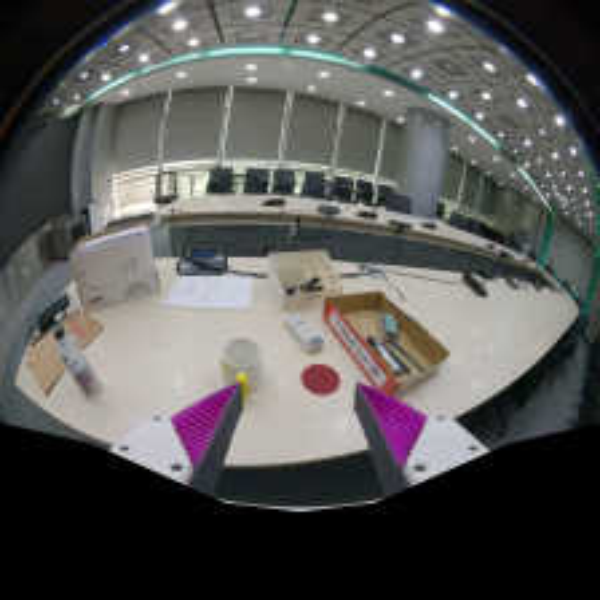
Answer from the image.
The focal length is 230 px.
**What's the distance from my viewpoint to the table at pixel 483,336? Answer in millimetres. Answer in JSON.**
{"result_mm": 734}

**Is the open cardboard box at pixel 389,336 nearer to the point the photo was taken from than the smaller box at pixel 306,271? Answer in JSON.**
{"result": true}

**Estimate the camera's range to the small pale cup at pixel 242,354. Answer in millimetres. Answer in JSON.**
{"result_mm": 492}

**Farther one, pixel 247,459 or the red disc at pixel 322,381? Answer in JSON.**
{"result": "red disc at pixel 322,381"}

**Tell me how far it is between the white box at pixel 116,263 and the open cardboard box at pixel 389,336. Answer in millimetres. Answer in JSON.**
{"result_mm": 872}

